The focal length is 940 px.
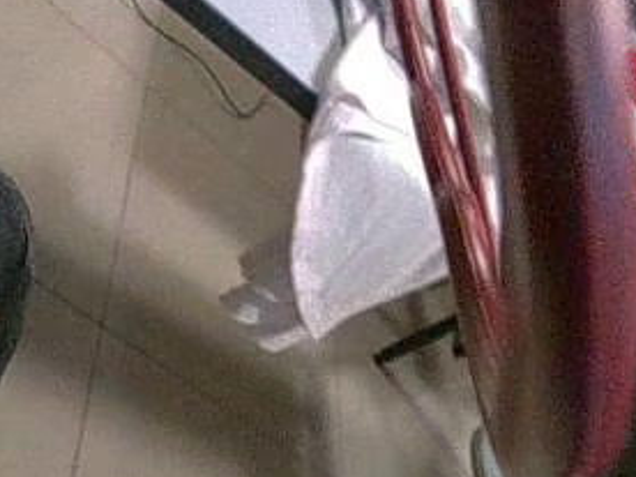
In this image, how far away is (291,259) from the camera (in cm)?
51.3

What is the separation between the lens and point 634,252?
7.2cm

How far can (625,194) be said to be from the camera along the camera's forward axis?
7.3 centimetres

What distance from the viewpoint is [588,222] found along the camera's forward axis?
2.84 inches
